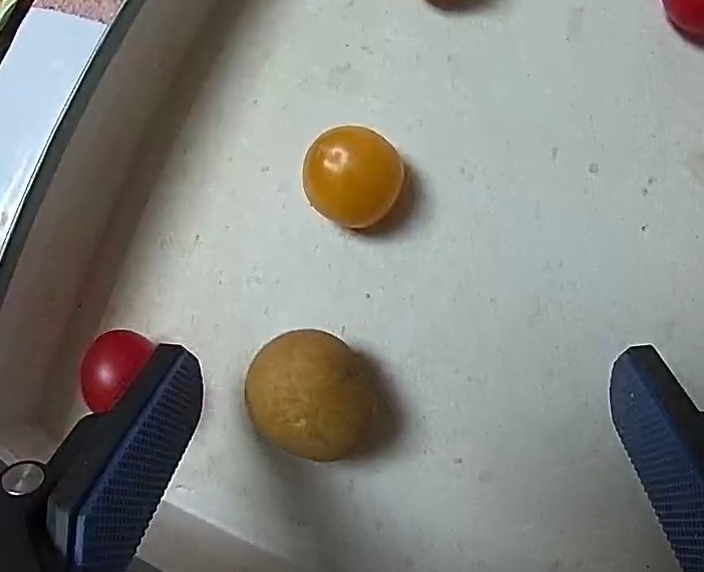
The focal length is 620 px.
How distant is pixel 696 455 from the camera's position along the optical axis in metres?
0.078

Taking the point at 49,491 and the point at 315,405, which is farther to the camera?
the point at 315,405

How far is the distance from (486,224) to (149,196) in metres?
0.083

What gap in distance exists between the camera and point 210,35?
15.2 cm

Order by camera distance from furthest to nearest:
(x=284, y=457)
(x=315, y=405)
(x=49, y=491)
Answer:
(x=284, y=457), (x=315, y=405), (x=49, y=491)

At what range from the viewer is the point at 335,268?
0.464 feet

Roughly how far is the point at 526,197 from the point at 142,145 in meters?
0.096

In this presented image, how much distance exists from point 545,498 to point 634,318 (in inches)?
1.81

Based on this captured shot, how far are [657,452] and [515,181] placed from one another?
7.2 centimetres

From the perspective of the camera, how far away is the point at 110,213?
0.149m

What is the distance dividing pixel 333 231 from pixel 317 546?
0.243 ft

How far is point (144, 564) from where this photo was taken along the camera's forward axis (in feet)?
0.364

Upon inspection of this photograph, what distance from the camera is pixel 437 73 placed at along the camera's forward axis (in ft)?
0.470

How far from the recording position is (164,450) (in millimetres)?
100

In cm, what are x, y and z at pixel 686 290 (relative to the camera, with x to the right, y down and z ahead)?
(7.8, 0.3, 13.1)

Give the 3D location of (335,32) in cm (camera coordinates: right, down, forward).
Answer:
(-0.5, -6.4, 14.8)

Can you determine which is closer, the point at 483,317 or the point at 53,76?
the point at 483,317

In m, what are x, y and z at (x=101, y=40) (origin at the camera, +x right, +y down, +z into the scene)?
(-0.056, -0.051, 0.120)

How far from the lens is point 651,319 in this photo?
132 mm

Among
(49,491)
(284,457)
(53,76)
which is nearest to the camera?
(49,491)

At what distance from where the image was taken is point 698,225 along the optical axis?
5.20 inches

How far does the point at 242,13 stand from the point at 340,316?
0.277 ft

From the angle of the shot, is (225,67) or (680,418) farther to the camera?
(225,67)
